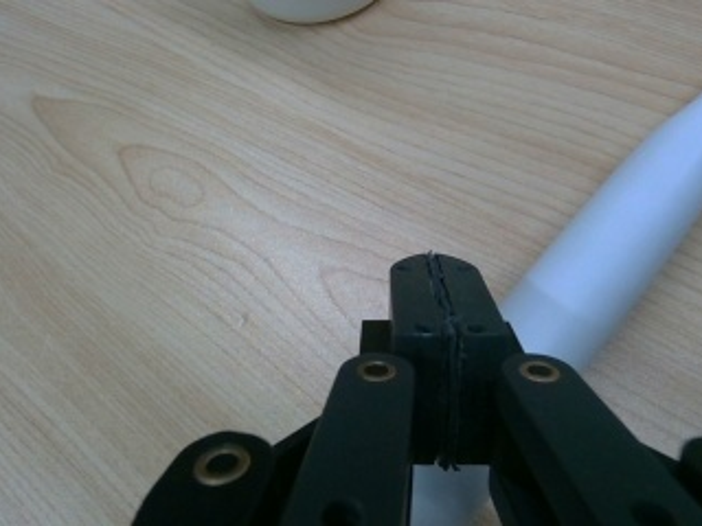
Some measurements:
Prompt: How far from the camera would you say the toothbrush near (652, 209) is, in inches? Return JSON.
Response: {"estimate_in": 4.7}

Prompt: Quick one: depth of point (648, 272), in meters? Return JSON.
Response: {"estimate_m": 0.116}

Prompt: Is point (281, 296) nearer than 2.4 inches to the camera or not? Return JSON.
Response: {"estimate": false}

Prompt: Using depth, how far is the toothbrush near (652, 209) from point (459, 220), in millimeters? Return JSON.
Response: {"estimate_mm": 53}

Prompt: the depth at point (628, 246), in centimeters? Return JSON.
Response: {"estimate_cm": 11.4}

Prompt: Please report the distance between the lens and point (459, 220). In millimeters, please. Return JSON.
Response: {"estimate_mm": 145}

